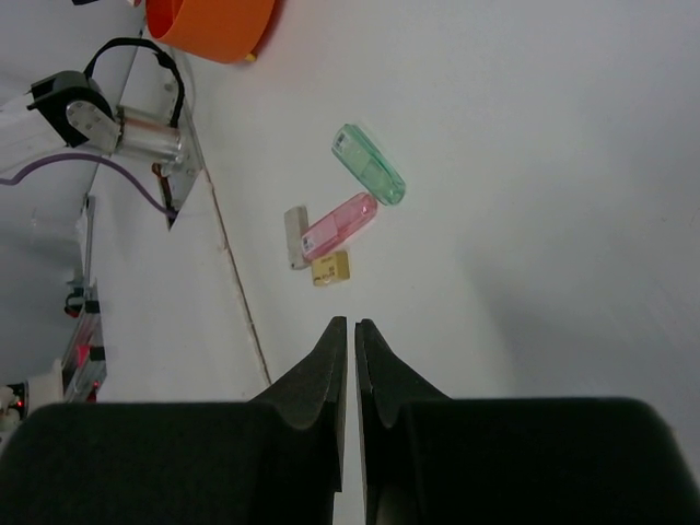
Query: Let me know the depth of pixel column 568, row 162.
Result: Pixel column 568, row 162 sits about 0.222 m away.
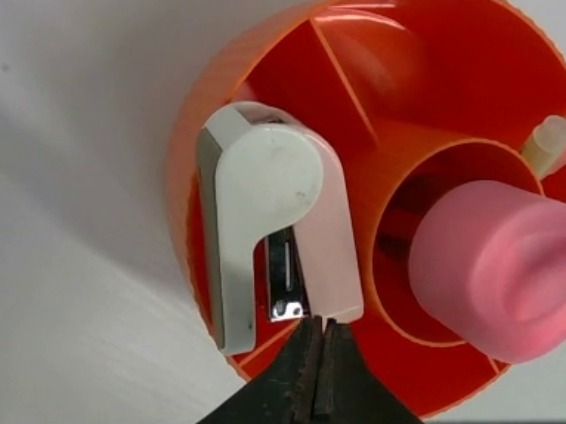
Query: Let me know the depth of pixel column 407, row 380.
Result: Pixel column 407, row 380 sits about 0.218 m away.
